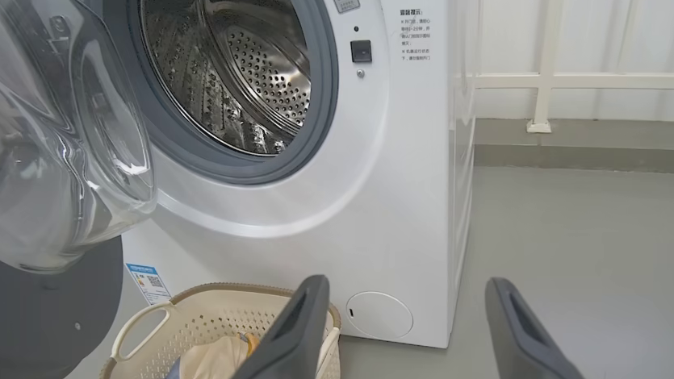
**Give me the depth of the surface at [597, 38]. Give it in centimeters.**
104.6 centimeters

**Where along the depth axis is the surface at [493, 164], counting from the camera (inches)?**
45.7 inches

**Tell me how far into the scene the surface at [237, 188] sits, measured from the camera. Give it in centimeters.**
58.4 centimeters

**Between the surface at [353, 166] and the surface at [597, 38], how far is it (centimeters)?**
97.5 centimeters

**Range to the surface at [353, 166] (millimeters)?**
497 millimeters

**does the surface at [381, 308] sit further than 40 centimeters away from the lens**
Yes

